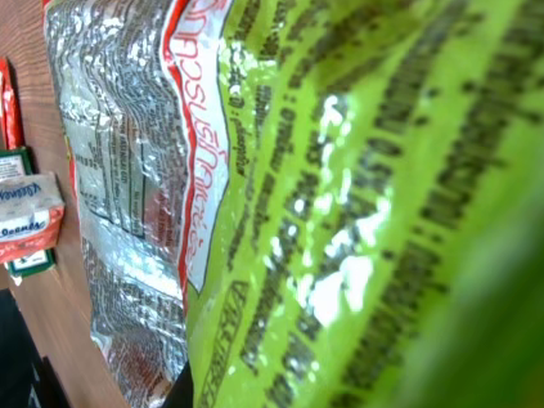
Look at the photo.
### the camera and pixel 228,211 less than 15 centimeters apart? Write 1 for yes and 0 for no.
1

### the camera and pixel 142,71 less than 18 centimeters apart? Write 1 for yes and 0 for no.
1

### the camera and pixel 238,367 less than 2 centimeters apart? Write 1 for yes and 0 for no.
0

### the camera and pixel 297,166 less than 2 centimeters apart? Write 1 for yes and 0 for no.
0

